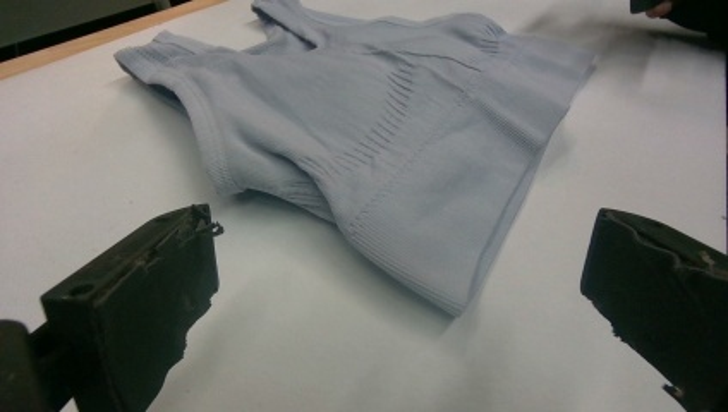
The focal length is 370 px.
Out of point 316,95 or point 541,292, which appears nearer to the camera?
point 541,292

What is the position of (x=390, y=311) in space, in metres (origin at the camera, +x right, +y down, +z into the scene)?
(0.012, 0.046, 0.159)

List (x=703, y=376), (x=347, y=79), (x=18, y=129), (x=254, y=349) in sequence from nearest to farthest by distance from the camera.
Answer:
(x=703, y=376), (x=254, y=349), (x=347, y=79), (x=18, y=129)

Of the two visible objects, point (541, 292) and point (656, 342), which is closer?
point (656, 342)

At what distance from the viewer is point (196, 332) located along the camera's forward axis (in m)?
0.153

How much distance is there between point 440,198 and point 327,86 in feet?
0.311

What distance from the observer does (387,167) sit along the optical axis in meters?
0.199

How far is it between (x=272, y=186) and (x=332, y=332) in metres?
0.076

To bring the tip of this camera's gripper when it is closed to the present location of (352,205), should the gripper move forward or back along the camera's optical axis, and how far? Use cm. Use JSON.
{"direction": "forward", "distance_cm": 6.3}

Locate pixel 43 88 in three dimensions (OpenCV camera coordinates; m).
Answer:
(-0.261, -0.096, 0.302)

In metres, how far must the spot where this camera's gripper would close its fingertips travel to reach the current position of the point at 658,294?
0.063

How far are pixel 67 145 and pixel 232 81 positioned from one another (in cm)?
12.6

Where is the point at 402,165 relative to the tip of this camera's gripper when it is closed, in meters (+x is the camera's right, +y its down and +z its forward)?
(0.011, -0.028, 0.091)

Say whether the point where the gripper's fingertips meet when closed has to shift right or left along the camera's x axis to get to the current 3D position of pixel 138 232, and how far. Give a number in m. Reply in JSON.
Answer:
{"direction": "left", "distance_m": 0.058}

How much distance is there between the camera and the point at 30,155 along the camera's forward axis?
240mm

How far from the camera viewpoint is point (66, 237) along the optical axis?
19.0cm

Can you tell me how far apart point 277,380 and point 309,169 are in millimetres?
93

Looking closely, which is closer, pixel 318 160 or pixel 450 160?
pixel 318 160

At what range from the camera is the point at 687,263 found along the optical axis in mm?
65

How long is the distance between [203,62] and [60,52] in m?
0.272

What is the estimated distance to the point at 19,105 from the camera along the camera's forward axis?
0.930 ft

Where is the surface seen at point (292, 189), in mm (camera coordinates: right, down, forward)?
(-34, -8, 183)

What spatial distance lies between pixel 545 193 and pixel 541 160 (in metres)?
0.031

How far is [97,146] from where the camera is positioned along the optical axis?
0.246m

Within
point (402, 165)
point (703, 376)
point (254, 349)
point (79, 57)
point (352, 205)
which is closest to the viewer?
point (703, 376)

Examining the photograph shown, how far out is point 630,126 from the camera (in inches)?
10.09

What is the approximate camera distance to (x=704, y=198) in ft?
0.677
